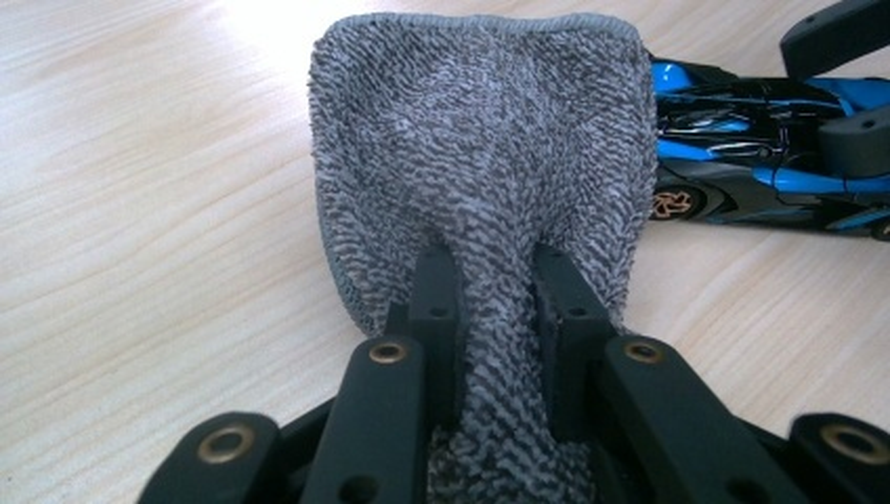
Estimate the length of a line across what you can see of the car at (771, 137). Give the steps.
Real size: about 5.5 cm
Edges: (764, 223), (776, 79)
Size in the image = sqrt((776 - 764)^2 + (223 - 79)^2) = 144 px
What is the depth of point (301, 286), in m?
0.16
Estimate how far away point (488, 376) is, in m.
0.08
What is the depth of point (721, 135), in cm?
16.4
